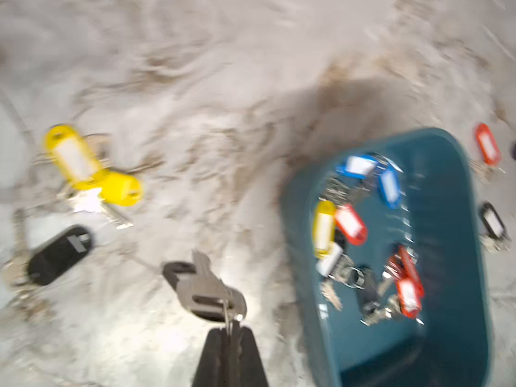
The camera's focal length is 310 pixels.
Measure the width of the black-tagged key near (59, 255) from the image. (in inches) about 0.9 in
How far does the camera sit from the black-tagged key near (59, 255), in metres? about 0.224 m
